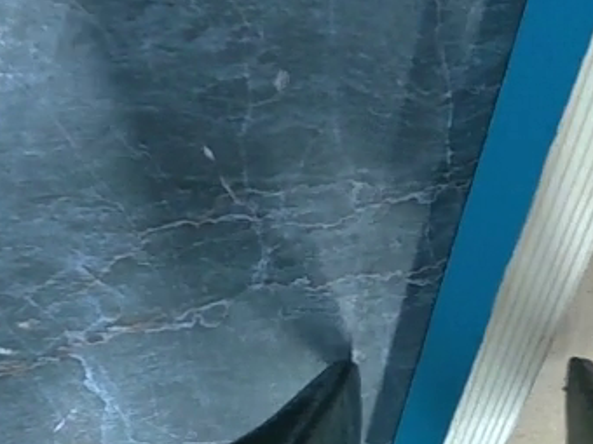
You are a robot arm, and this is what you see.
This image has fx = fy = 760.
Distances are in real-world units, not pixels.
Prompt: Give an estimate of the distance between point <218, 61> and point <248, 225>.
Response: ~1.1 in

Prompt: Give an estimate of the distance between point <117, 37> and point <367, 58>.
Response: ~1.3 in

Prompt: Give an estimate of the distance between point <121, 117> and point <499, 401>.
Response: ~3.4 in

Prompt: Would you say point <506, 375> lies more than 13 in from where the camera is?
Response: no

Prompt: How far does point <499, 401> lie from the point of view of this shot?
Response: ~5.6 in

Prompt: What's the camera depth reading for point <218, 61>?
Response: ~4.3 in

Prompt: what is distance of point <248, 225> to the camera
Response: ~5.0 in

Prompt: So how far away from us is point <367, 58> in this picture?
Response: ~4.4 in

